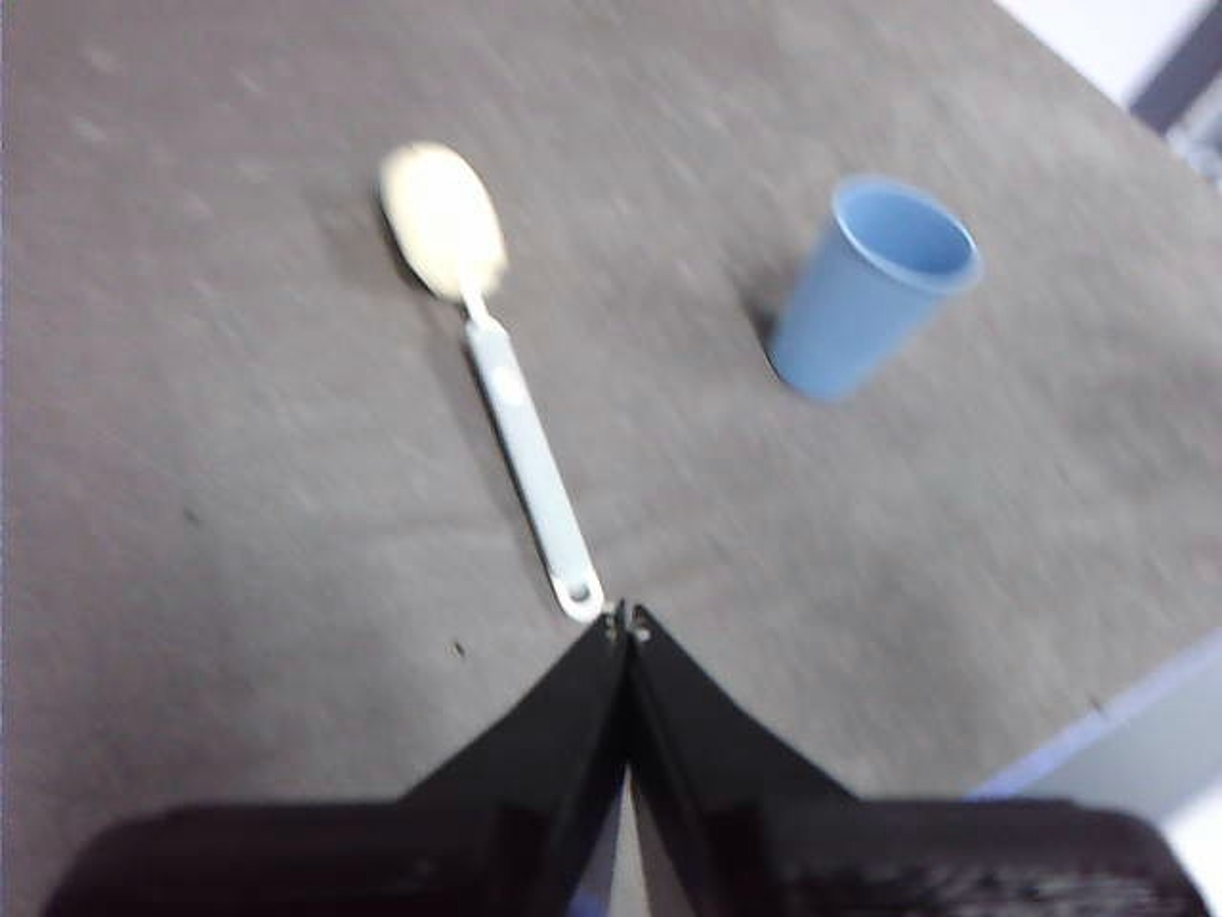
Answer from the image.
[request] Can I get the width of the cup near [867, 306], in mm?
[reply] Maybe 70 millimeters.
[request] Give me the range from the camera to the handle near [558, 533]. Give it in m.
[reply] The camera is 0.389 meters from the handle near [558, 533].
